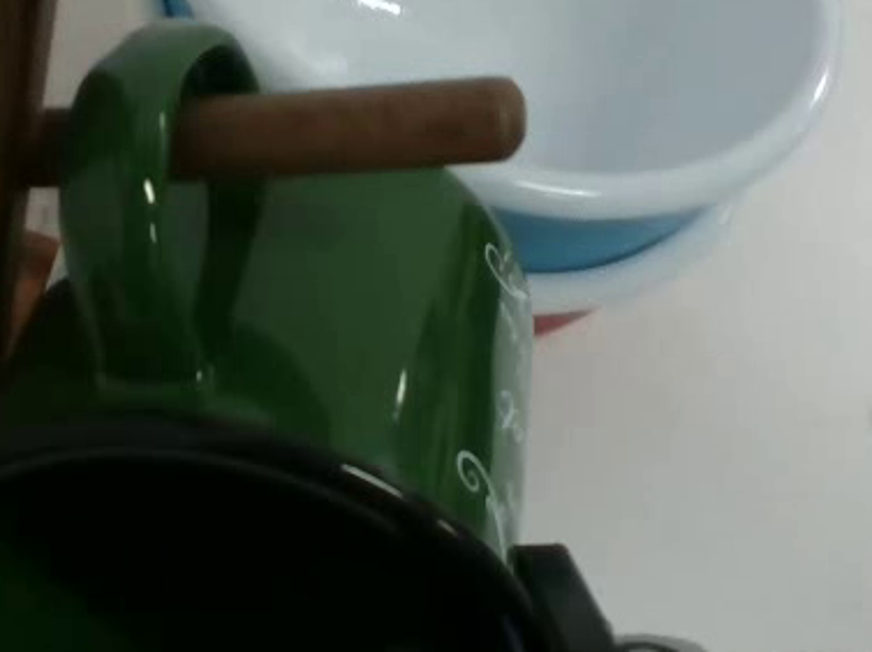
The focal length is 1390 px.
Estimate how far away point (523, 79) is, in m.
0.345
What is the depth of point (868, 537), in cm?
36.9
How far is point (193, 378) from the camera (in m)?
0.153
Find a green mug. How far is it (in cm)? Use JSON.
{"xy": [204, 528], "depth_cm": 22.4}
